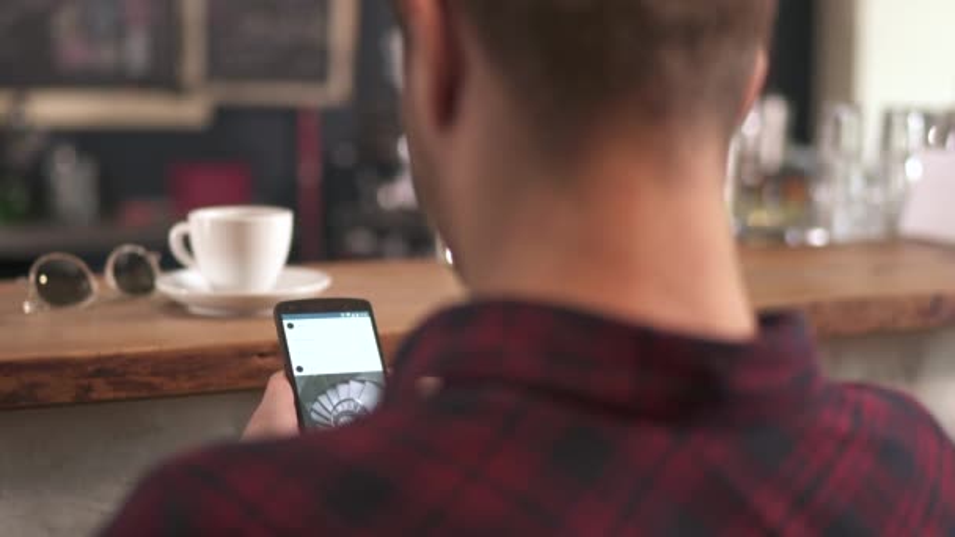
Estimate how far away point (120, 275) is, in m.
1.87
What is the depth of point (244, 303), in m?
1.84
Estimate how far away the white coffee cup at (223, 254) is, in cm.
186.5
